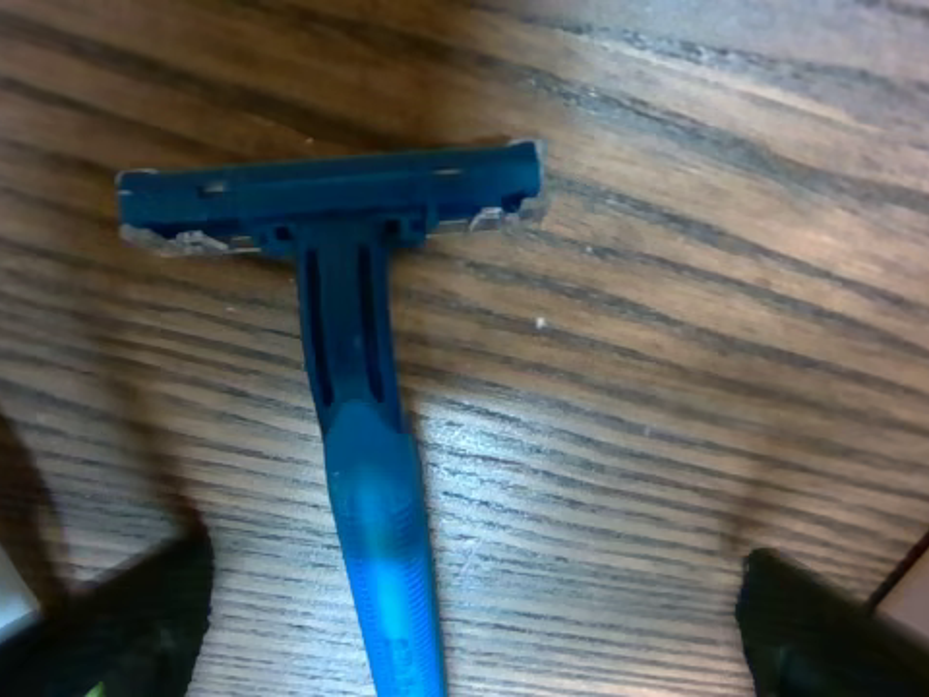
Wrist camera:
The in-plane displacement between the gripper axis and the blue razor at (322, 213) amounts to one centimetre left and six centimetres up.
